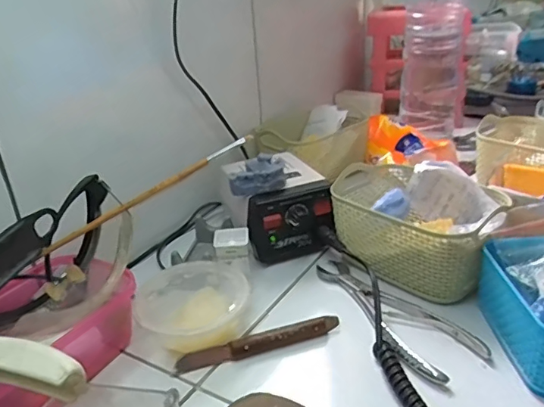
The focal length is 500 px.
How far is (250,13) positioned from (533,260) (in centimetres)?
48.1

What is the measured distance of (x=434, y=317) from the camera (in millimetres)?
455

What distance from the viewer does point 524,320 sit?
14.97 inches

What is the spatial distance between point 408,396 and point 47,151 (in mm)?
472

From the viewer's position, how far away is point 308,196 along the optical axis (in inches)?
21.23

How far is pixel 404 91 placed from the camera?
787 millimetres

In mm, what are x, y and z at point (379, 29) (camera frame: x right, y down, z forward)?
(197, -320, 924)

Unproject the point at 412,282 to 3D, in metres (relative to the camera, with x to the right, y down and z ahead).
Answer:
(0.136, 0.077, 0.485)

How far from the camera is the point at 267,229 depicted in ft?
1.783

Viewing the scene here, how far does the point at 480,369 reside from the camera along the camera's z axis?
0.405m

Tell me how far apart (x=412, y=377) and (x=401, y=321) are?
0.249ft

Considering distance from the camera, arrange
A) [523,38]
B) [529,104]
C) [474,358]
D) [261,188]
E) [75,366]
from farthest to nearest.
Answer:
[523,38], [529,104], [261,188], [474,358], [75,366]

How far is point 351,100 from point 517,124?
299mm

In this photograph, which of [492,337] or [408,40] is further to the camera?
[408,40]

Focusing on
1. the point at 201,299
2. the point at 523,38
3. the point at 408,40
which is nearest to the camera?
the point at 201,299

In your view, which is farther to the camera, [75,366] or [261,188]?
[261,188]

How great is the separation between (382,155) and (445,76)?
0.154 metres

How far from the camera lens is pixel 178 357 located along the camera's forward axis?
43.0 cm

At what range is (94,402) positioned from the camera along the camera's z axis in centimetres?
33.8

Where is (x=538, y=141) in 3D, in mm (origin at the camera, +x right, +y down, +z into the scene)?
(379, -89, 713)

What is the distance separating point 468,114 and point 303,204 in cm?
57.9

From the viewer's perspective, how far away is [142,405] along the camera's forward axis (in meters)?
0.326
